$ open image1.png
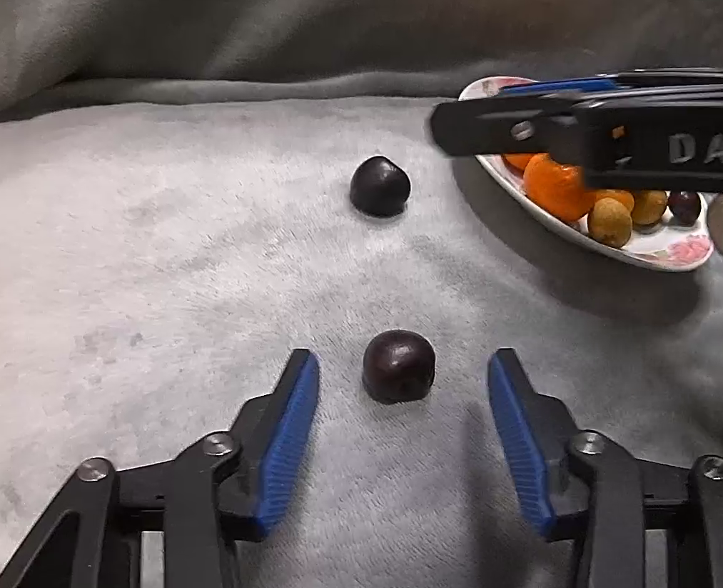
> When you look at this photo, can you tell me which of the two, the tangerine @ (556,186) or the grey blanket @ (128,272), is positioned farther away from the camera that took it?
tangerine
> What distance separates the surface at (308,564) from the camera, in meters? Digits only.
0.109
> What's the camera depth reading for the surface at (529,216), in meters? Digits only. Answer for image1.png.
0.219
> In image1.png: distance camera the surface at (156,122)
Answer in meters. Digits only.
0.216
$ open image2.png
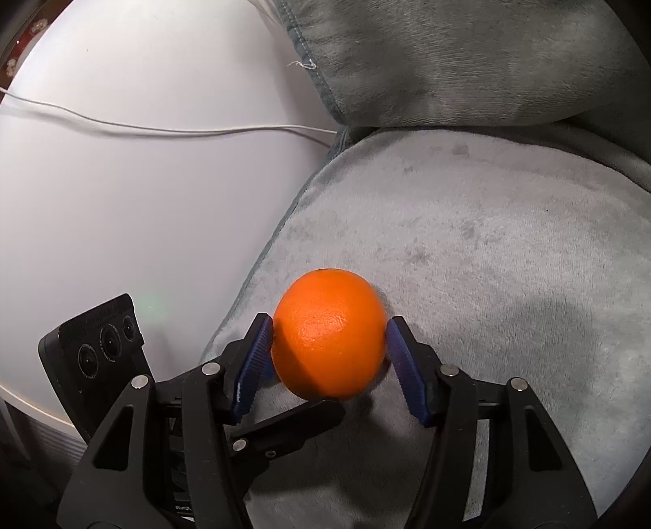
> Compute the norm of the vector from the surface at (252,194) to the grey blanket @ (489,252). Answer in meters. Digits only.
0.216
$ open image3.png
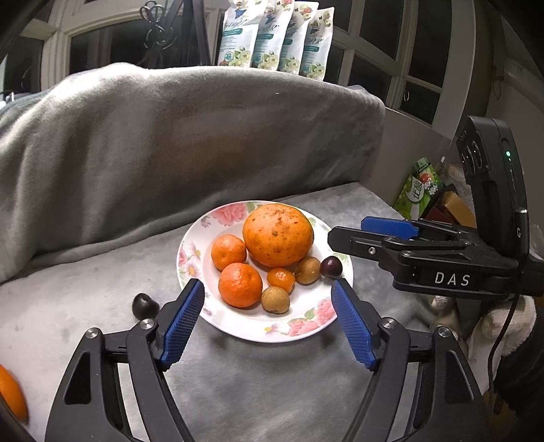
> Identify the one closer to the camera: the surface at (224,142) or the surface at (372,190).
surface at (224,142)
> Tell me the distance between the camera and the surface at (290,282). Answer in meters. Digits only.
0.194
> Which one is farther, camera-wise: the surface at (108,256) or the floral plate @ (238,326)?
surface at (108,256)
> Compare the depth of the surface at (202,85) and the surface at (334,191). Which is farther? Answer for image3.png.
surface at (334,191)
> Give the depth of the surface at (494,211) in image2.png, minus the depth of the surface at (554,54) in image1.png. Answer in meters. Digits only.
-0.166
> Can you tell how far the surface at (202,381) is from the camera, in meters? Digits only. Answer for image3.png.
0.130
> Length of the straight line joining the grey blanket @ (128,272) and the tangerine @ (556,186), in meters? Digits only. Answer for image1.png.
0.197
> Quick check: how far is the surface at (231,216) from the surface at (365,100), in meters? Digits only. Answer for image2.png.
0.167
